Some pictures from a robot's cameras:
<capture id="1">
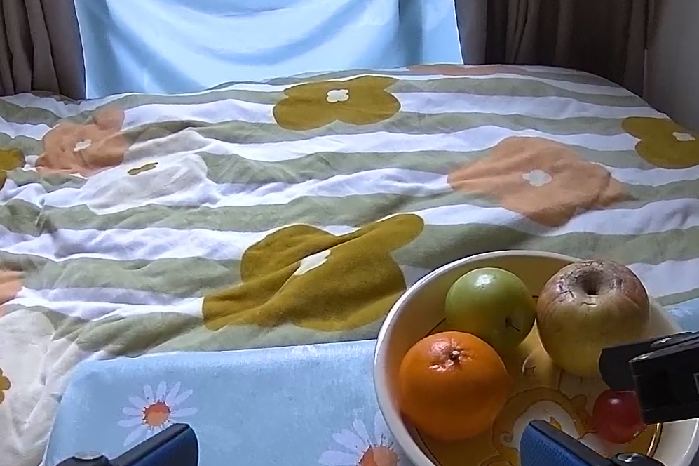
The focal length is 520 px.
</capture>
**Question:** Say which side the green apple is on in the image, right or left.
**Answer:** right

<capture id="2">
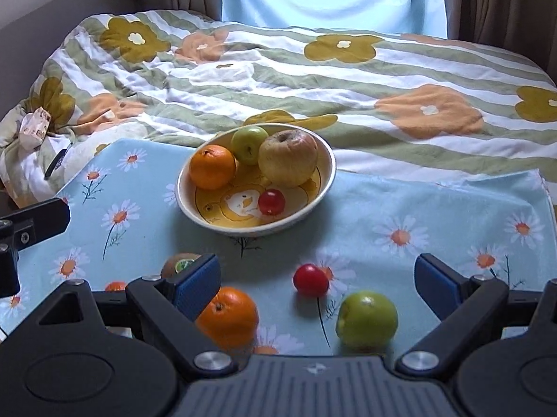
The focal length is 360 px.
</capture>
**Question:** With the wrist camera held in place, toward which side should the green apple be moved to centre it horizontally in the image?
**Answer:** left

